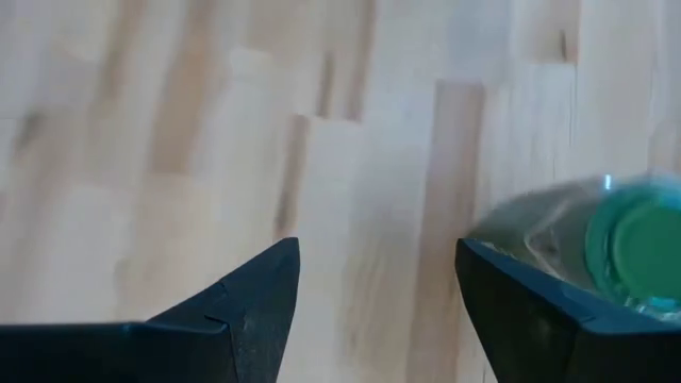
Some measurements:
**Am I, at my fingertips, closer than 100 mm to the green-lidded jar at (592, 229)?**
yes

**Am I, at my fingertips, closer than 60 mm to the green lid at (634, 225)?**
no

